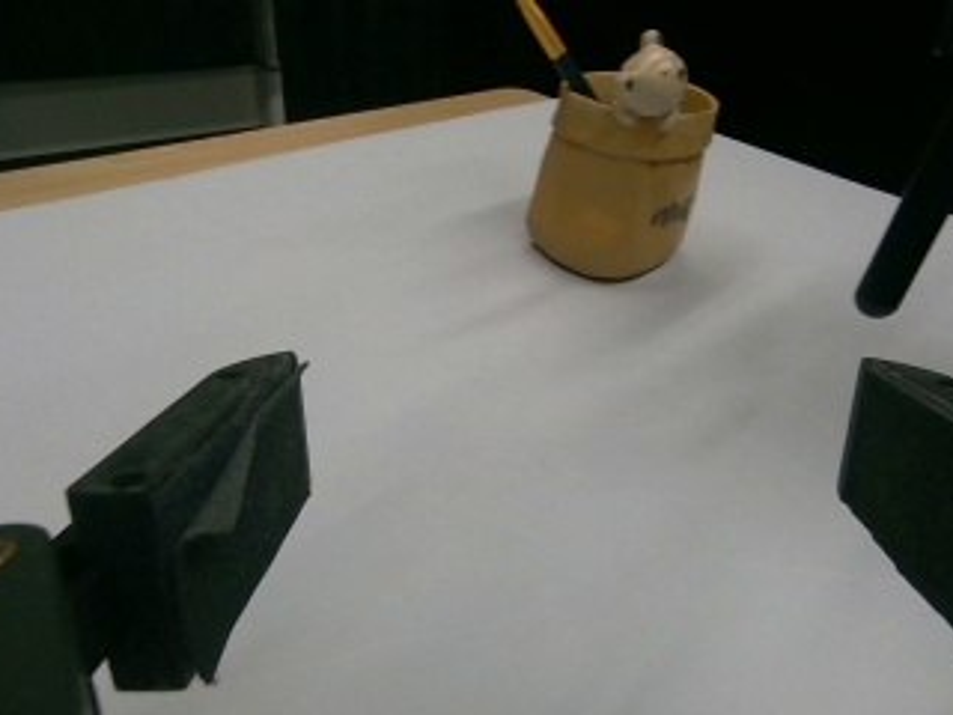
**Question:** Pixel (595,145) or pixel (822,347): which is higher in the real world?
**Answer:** pixel (595,145)

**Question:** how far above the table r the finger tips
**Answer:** 8.0 cm

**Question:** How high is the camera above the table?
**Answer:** 15.3 cm

